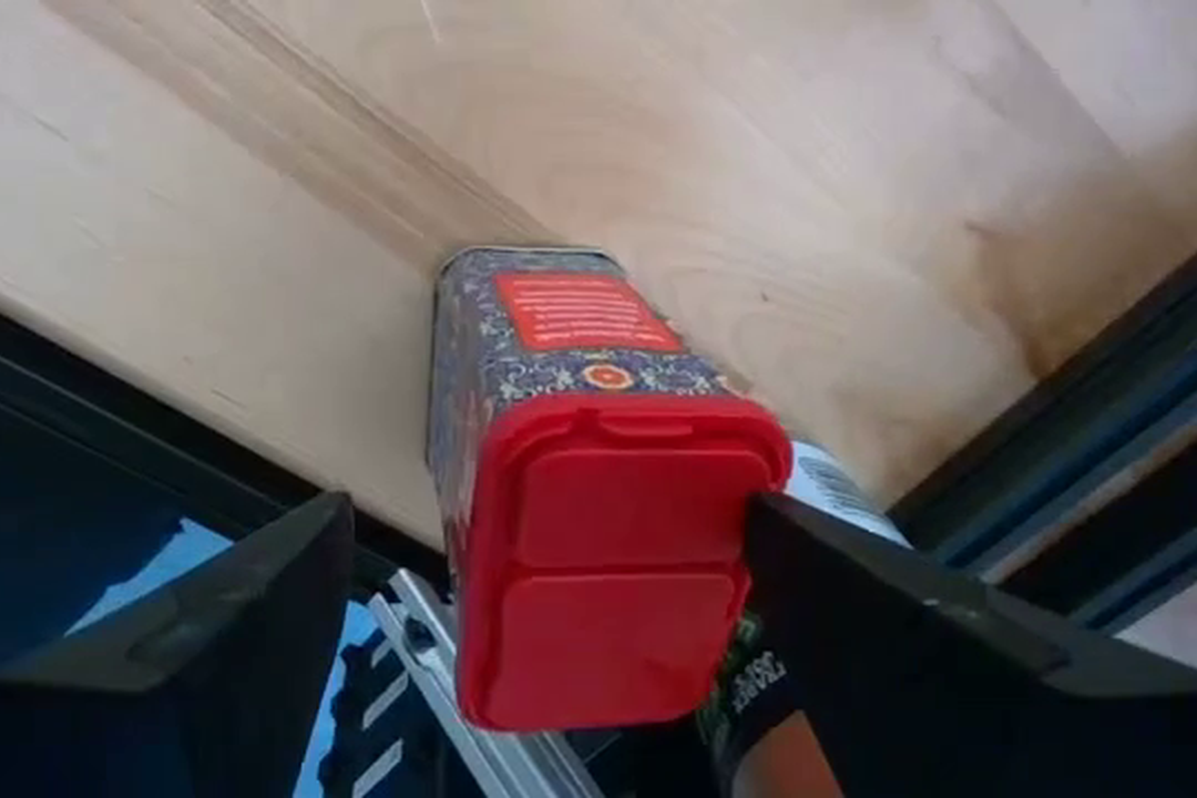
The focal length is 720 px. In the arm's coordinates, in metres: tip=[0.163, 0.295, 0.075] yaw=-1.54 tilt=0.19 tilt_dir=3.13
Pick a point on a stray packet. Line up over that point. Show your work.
Stray packet: pixel (597, 499)
Where the gripper would land: (568, 524)
Gap right in the image ~ 0.004 m
Gap up in the image ~ 0.006 m
Image right, in the arm's axes = (cos(yaw), sin(yaw)) = (cos(-1.54), sin(-1.54)) = (0.031, -1.000)
Image up, in the arm's axes = (-sin(yaw), cos(yaw)) = (1.000, 0.031)
Move = gap right * image right + gap up * image up = 0.004 * (0.031, -1.000) + 0.006 * (1.000, 0.031) = (0.006, -0.004) m
Target = tip + move = (0.163, 0.295) + (0.006, -0.004) = (0.169, 0.291) m
Distance to move = sqrt(0.006**2 + (-0.004)**2) = 0.007 m
Already lined up (within 0.02 m)? 0.007 < 0.02, so yes
